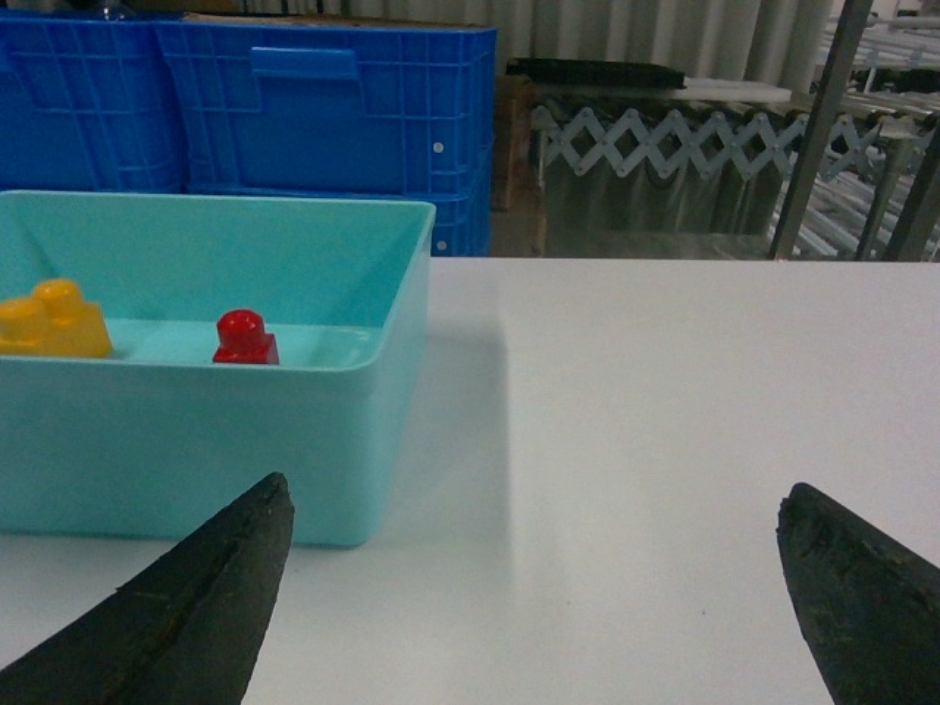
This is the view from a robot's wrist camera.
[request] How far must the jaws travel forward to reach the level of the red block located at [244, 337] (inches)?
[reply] ~8.8 in
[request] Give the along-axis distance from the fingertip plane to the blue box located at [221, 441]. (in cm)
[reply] ~10.8 cm
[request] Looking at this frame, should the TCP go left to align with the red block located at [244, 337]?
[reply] Yes
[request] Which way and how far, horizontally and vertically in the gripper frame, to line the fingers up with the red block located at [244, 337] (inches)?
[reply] Left 5.9 in / down 3.3 in
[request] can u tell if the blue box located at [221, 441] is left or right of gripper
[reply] Left
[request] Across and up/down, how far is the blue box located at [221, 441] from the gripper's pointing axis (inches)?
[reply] Left 4.5 in / down 2.8 in
